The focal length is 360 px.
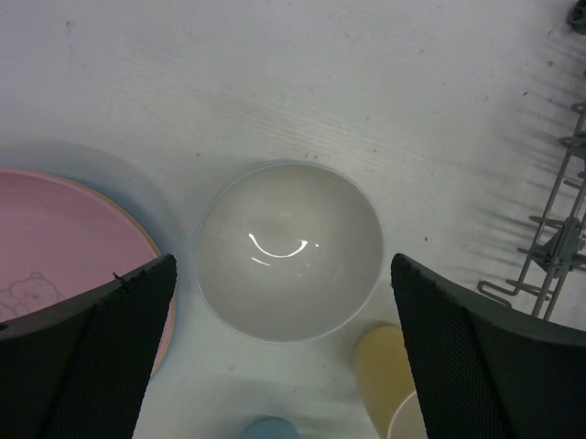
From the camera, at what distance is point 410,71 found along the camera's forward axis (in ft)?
0.98

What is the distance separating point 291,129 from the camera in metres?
0.29

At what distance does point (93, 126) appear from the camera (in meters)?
0.26

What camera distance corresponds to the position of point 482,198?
333 mm

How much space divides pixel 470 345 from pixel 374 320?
0.857ft

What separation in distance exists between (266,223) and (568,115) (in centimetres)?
30.0

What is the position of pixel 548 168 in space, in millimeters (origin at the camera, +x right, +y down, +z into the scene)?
(240, -52, 339)

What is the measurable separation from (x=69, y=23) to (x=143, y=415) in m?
0.32

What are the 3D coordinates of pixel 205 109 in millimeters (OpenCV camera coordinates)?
(-72, -87, 274)

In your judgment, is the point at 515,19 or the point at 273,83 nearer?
the point at 273,83

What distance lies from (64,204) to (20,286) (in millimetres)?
84

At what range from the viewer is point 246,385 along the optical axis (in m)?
0.33

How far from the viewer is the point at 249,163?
0.945 feet

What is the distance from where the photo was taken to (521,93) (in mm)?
320

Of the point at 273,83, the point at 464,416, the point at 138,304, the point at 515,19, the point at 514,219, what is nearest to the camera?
the point at 464,416

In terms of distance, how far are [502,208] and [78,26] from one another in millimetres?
382

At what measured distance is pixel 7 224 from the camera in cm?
26.0

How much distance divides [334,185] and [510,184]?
187 mm

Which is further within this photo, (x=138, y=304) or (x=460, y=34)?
(x=460, y=34)

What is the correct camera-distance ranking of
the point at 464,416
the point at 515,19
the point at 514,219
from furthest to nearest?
the point at 514,219 > the point at 515,19 > the point at 464,416

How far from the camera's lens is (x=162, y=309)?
0.437 ft

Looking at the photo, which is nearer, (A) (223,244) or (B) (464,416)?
(B) (464,416)

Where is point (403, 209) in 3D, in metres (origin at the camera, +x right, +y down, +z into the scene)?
(0.094, -0.011, 0.320)
